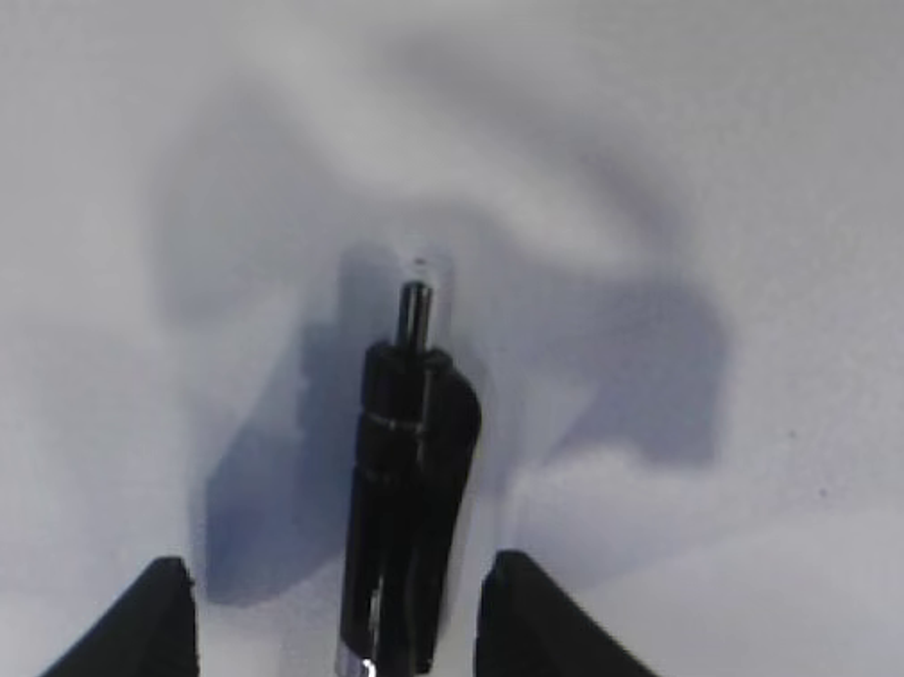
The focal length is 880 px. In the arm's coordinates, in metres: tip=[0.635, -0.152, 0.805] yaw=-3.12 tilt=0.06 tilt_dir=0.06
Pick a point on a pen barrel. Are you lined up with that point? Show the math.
Pen barrel: pixel (394, 572)
Going straight down, the gripper lands at: (331, 574)
Error right in the picture: about 0.009 m
Error up in the picture: about 0.003 m
Picture right, in the arm's axes = (cos(yaw), sin(yaw)) = (cos(-3.12), sin(-3.12)) = (-1.000, -0.022)
Picture up, in the arm's axes = (-sin(yaw), cos(yaw)) = (0.022, -1.000)
Move = error right * picture right + error up * picture up = 0.009 * (-1.000, -0.022) + 0.003 * (0.022, -1.000) = (-0.009, -0.003) m
Goal = tip + move = (0.635, -0.152) + (-0.009, -0.003) = (0.626, -0.155) m
Distance to move = sqrt((-0.009)^2 + (-0.003)^2) = 0.009 m
Lined up (within 0.02 m)? 0.009 < 0.02, so yes
